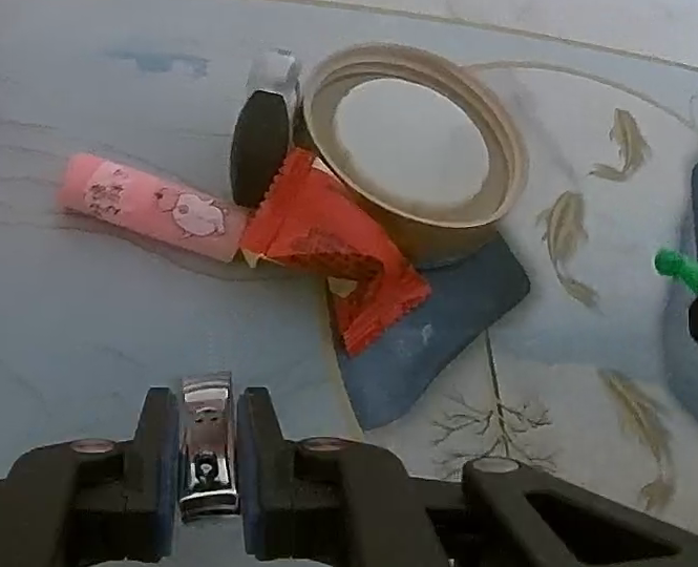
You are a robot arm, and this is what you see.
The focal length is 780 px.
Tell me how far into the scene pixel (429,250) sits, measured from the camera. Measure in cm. 23.1 centimetres.
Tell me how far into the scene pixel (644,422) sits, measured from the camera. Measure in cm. 24.1 centimetres.
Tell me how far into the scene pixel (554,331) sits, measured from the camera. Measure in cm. 24.8 centimetres.
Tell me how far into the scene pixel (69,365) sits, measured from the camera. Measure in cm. 19.1 centimetres.
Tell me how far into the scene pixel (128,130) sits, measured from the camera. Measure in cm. 23.8 centimetres.
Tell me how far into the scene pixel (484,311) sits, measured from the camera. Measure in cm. 24.3 centimetres.
